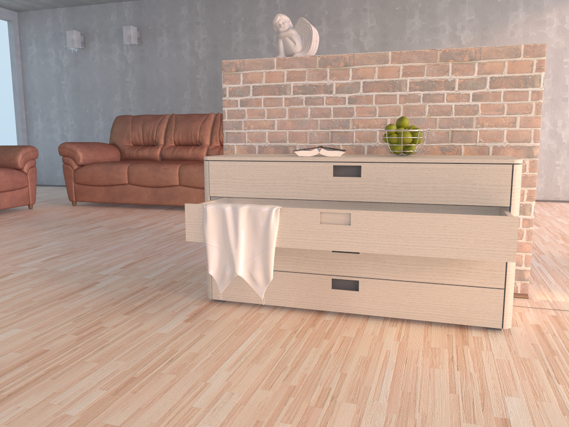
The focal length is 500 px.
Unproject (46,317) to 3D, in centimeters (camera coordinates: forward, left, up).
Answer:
(193, 92, -40)

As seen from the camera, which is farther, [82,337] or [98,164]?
[98,164]

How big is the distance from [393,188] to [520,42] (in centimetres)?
437

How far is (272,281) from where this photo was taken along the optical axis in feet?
6.50

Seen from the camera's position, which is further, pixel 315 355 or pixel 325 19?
pixel 325 19

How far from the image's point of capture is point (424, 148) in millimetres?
2173

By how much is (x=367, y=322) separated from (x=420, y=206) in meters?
0.48

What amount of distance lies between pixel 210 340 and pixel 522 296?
4.44 feet

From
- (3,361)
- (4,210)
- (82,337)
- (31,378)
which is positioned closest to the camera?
(31,378)

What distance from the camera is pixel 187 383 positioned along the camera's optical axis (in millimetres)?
1403

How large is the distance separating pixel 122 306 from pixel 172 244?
4.01ft

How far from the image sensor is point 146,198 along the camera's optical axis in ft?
15.8

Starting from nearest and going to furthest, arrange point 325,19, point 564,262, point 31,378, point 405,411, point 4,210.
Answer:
point 405,411
point 31,378
point 564,262
point 4,210
point 325,19

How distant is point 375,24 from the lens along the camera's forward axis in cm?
563

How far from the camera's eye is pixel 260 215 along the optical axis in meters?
1.72

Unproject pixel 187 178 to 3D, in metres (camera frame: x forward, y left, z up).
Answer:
(4.65, 0.91, 0.33)

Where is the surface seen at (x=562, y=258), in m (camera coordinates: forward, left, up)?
(2.84, -1.59, -0.26)

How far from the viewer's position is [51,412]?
1.25 metres

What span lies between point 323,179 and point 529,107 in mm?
925

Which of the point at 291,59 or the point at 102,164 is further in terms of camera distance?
the point at 102,164

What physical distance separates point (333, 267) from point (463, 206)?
0.54 m

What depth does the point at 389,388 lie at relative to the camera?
4.50 feet

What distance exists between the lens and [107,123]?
686 cm
